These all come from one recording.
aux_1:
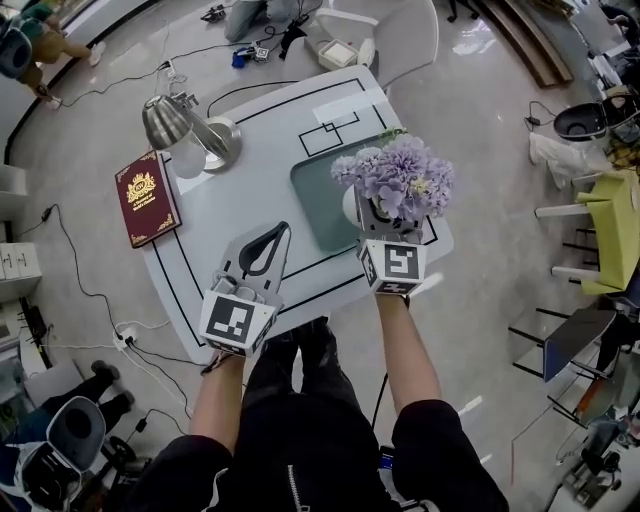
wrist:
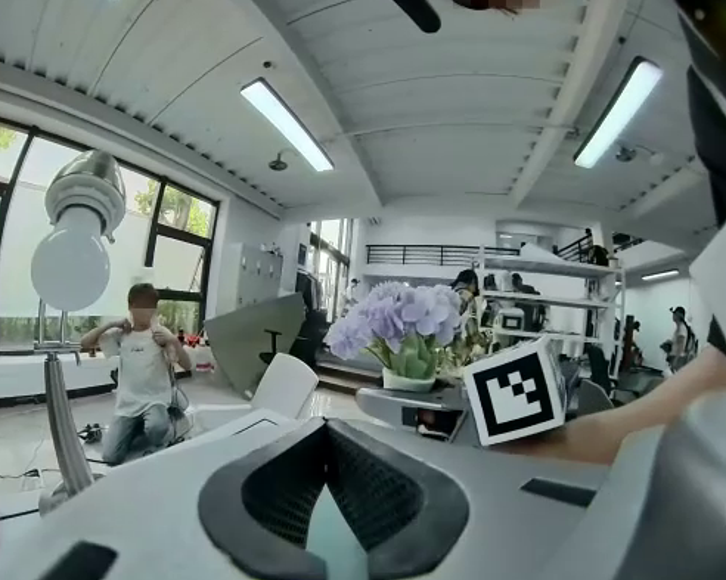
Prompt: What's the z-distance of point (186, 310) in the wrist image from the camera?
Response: Looks like 248cm.

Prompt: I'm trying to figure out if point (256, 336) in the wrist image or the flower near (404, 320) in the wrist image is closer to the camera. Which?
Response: The flower near (404, 320) in the wrist image, it seems.

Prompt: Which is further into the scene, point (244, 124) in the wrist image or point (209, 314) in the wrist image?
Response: Probably point (209, 314) in the wrist image.

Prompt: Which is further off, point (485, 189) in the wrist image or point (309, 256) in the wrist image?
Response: Point (309, 256) in the wrist image.

